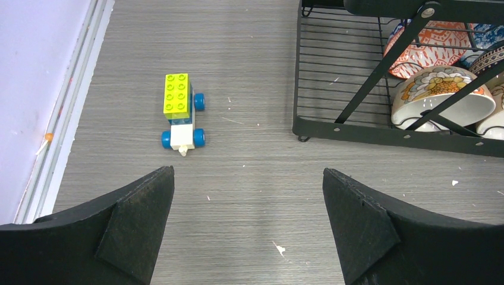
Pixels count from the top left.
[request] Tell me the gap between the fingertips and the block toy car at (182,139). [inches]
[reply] 10in
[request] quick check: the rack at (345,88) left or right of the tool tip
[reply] right
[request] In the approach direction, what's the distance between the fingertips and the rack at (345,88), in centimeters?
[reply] 27cm
